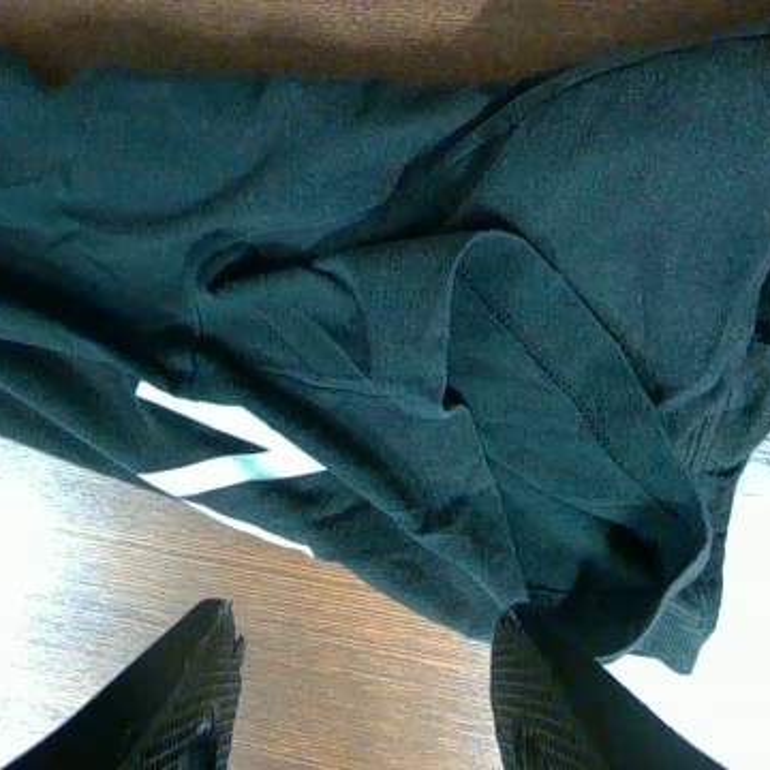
Q1. Which way is the dark T-shirt located at (424, 319), left or right of the gripper jaws?
A1. Right.

Q2. How far away along the pointing direction is the dark T-shirt located at (424, 319) from the gripper fingertips?
A2. 0.119 meters.

Q3. What vertical correction in the tool frame aligns the tool tip with the dark T-shirt located at (424, 319)?
A3. 0.004 meters up.

